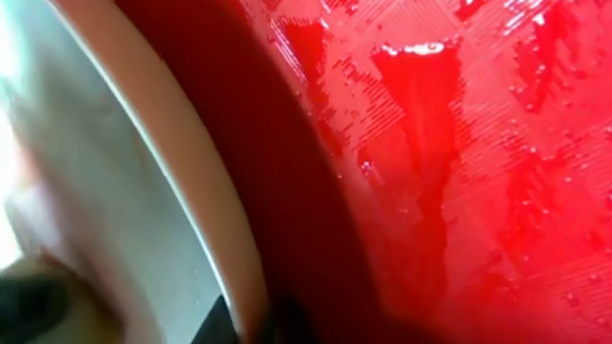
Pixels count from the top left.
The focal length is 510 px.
The surface at (27,234) is how far from the camera in centimeters? Answer in a sentence.
Answer: It's 16.0 centimetres away.
Let me check the distance from the plate at (30,133) to the sponge at (52,318). In centimeters, please. Tell me briefly.
Answer: Just about 5.2 centimetres.
What is the direct line distance between the red tray floor at (511,86) and the surface at (97,293) in centimeters? Tell me briefly.
Answer: Just about 12.7 centimetres.
In this picture, how far from the camera is the red tray floor at (511,86) in centimeters? Answer in a sentence.
Answer: The depth is 6.0 centimetres.
The plate at (30,133) is how far from the camera in centimeters? Tell me briefly.
Answer: 13.8 centimetres, roughly.
Which one is more in the foreground, the sponge at (52,318) or the surface at (559,274)? Tell me briefly.
Answer: Going with the surface at (559,274).
What's the distance from my viewpoint to the surface at (281,265) in centimeters? Tell me briefly.
Answer: Roughly 9.7 centimetres from the viewpoint.
Along the optical axis, what's the offset from the surface at (50,44) to the surface at (97,293) in centimeters? Tell me briefly.
Answer: Around 3.1 centimetres deeper.
